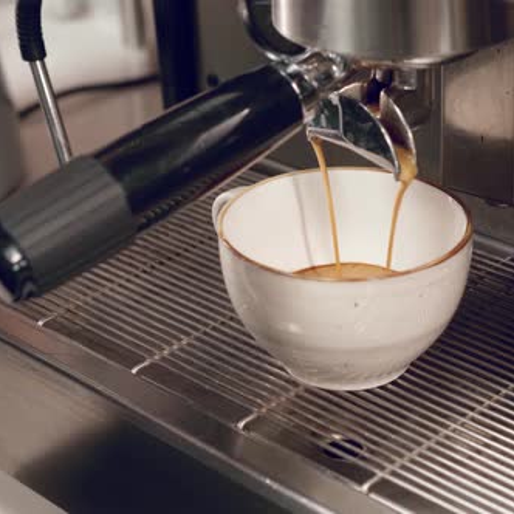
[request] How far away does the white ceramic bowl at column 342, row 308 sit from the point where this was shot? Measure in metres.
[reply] 0.761 metres
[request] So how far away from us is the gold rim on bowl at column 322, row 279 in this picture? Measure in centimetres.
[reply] 76.1 centimetres
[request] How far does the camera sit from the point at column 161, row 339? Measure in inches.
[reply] 33.4 inches
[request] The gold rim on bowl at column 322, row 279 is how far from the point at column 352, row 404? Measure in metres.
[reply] 0.062 metres
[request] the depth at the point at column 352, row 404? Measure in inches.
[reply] 31.3 inches
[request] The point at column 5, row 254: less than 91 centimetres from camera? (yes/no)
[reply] yes
